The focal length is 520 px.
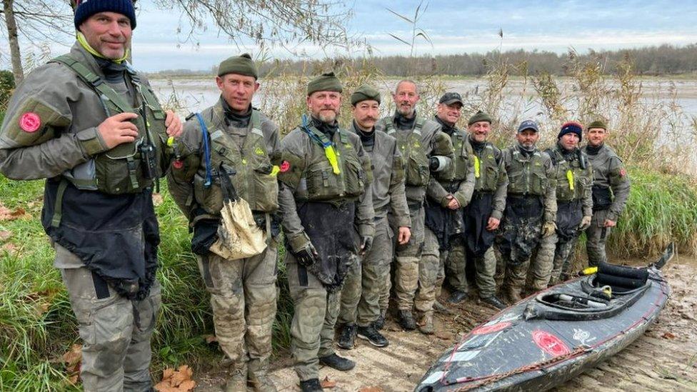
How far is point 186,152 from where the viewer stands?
3371mm

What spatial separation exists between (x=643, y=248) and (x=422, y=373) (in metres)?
5.70

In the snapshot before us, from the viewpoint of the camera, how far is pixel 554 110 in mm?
9141

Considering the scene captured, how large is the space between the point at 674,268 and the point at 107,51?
862cm

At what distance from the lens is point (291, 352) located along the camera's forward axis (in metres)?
4.54

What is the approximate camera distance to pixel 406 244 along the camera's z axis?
5.25 m

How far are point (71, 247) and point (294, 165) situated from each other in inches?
68.8

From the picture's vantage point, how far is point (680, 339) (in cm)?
573

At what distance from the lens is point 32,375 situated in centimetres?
340

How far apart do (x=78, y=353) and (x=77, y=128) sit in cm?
180

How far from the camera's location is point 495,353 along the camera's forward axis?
4.11 meters

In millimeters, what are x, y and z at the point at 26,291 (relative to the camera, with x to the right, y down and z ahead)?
(-2279, 678, 3709)

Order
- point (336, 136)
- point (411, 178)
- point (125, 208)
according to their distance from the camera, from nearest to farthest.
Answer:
1. point (125, 208)
2. point (336, 136)
3. point (411, 178)

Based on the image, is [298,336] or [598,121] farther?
[598,121]

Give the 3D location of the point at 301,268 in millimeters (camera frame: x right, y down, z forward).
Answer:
(-368, 567, 4113)

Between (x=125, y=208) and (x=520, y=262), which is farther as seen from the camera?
(x=520, y=262)

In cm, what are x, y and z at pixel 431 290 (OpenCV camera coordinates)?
(87, 99, 550)

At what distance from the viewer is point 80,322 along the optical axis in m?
2.81

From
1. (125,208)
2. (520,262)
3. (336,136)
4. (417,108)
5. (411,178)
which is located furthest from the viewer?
(417,108)

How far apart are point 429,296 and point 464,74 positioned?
17.4ft

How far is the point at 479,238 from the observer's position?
622 cm

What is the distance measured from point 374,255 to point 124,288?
2.54m

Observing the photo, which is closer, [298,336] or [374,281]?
[298,336]
